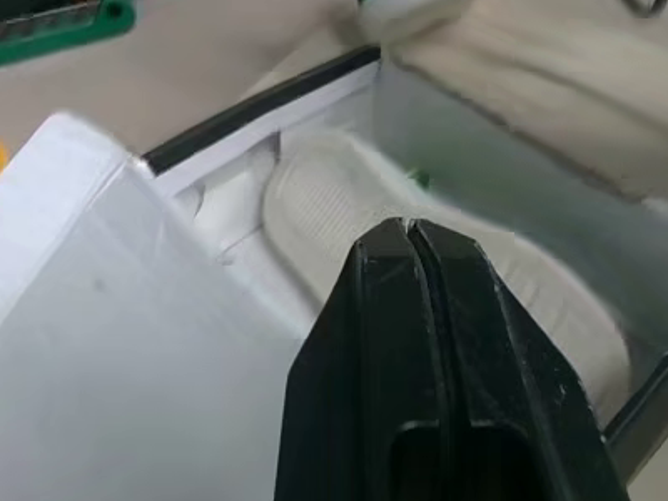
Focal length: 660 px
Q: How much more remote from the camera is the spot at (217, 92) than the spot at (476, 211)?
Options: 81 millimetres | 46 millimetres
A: 81 millimetres
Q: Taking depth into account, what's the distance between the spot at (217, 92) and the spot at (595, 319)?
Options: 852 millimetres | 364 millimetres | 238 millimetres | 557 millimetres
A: 238 millimetres
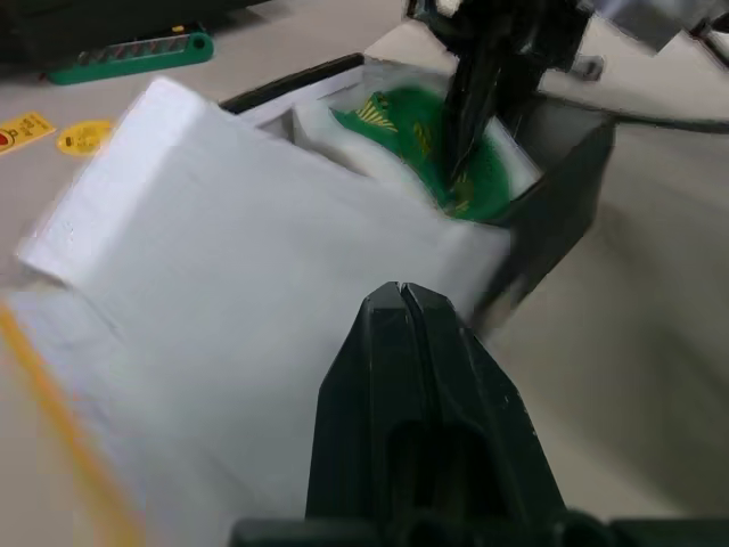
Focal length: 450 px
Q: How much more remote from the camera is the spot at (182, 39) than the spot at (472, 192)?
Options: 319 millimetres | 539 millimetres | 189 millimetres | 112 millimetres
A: 189 millimetres
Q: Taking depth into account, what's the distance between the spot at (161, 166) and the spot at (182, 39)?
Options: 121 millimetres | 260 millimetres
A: 260 millimetres
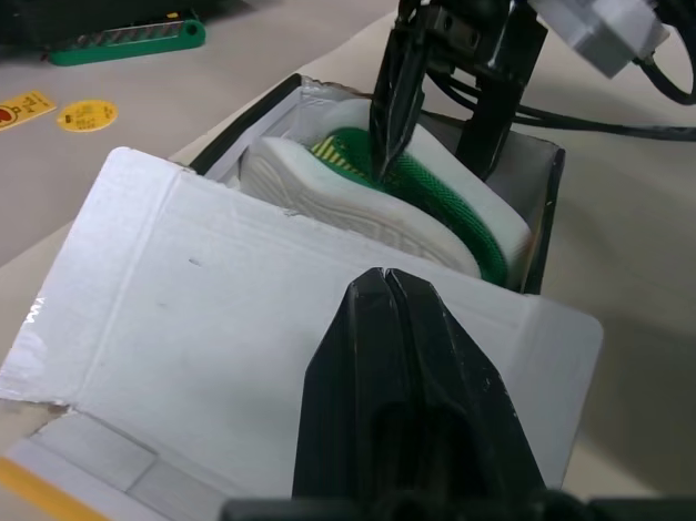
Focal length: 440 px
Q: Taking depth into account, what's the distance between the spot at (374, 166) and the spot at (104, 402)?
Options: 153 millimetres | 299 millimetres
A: 153 millimetres
